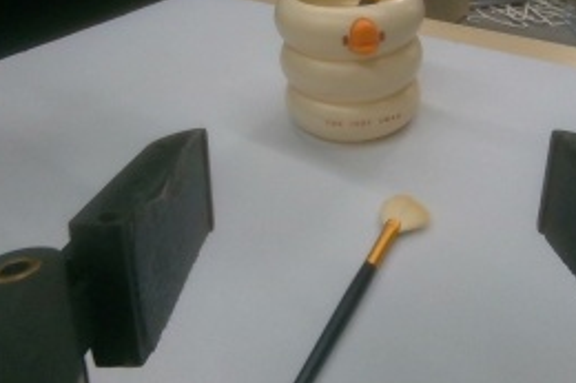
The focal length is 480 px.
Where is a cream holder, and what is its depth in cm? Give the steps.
Pixel: (351, 54)
Edge pixels: (282, 57), (419, 57)
Size in the image = 419 − 282 = 137 px
Physical size ≈ 9.4 cm
Distance = focal length × physical size / size in the image = 480 × 9.4 / 137 = 32.9 cm
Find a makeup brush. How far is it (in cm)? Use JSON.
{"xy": [406, 218], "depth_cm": 27.0}
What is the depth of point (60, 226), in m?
0.290
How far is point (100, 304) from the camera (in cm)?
6.7
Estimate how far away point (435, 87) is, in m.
0.409
